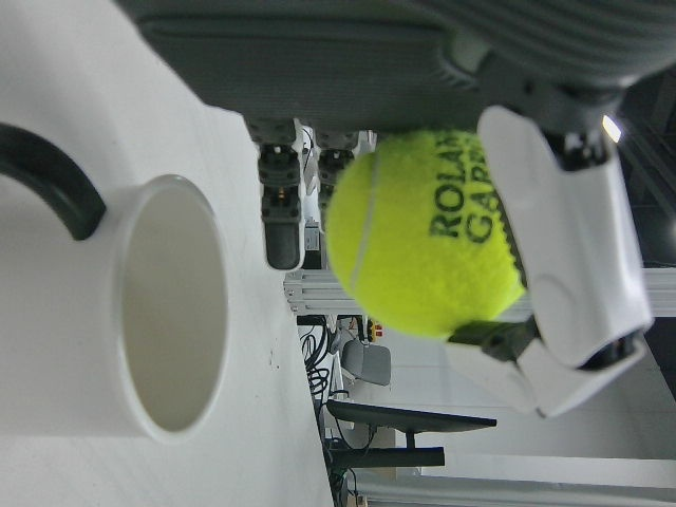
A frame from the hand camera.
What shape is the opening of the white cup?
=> The opening of the white cup is round.
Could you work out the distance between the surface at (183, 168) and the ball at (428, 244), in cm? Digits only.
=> 31.5
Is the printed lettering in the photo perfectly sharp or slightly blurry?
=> Slightly blurry
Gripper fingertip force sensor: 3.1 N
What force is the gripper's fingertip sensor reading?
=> The fingertip force sensor reads 3.1 N.
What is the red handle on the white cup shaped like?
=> The handle is black, not red, and curved.
